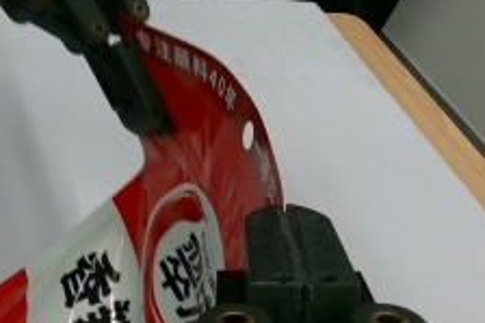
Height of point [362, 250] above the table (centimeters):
0
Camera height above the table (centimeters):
26
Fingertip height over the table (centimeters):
17
